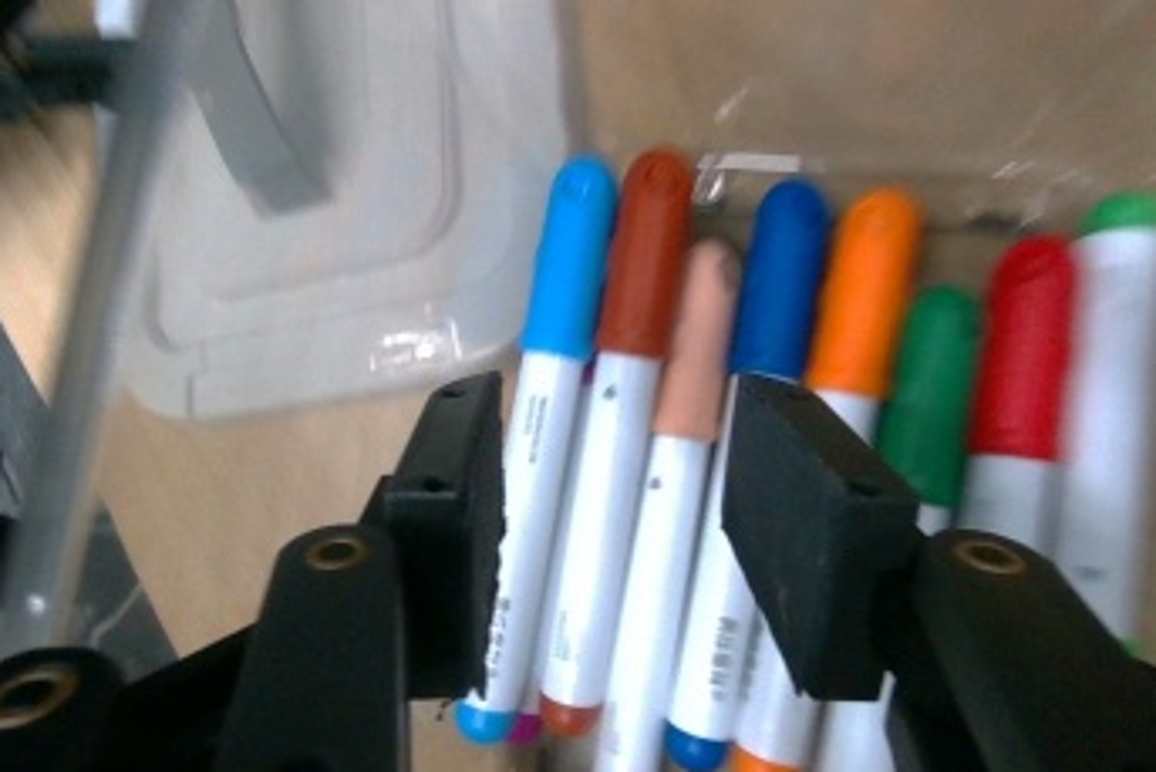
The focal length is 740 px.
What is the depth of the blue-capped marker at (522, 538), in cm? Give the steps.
True span ≈ 13.5 cm
Edges: (486, 744), (589, 160)
Span in the image = √((589 - 486)² + (744 - 160)²) = 593 px
Depth = focal length · true span / span in the image = 740 · 13.5 / 593 = 16.8 cm
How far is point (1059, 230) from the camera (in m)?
0.165
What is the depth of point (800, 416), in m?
0.089
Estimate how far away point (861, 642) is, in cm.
7.6
